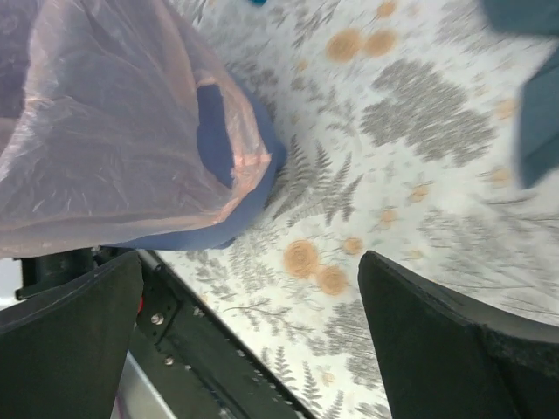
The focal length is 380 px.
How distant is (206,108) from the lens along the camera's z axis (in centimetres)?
28.8

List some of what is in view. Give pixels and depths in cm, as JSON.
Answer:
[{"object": "bag", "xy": [78, 131], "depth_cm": 20.5}]

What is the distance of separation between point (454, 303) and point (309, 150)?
0.33m

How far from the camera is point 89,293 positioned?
0.10 m

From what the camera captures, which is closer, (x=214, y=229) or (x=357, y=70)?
(x=214, y=229)

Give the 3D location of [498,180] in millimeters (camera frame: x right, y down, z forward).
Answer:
(177, -24, 320)

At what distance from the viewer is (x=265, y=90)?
0.47 metres

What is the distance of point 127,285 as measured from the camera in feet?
0.42

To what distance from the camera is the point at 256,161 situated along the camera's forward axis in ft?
0.98

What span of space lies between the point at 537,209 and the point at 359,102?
186 millimetres

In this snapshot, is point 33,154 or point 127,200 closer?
point 33,154

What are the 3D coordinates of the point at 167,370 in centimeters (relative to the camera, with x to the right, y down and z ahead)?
(-13.8, 19.8, 45.0)

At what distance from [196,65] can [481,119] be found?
0.24 metres

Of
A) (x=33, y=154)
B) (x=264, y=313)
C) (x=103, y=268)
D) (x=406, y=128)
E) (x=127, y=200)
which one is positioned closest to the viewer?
(x=103, y=268)

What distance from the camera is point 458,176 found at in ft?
1.10

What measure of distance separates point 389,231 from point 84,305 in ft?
0.99

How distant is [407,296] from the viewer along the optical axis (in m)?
0.10

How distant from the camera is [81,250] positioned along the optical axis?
1.341 feet
